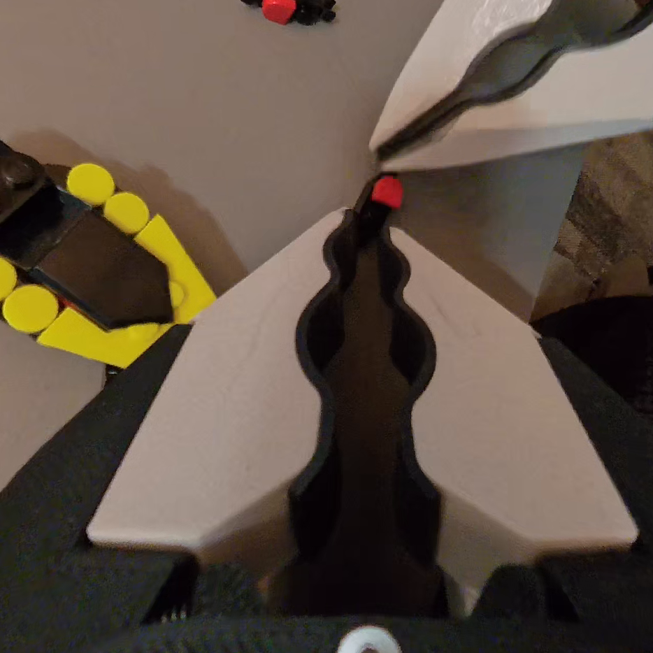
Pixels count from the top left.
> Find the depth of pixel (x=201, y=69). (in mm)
142 mm from the camera.
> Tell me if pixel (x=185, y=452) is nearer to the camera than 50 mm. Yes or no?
no
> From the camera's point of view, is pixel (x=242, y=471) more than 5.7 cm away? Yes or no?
yes
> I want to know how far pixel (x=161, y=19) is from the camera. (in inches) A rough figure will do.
Approximately 5 in.
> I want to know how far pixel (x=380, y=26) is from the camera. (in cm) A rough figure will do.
Pixel (x=380, y=26) sits about 17 cm away.
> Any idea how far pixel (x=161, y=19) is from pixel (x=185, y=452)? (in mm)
I'd say 114 mm.
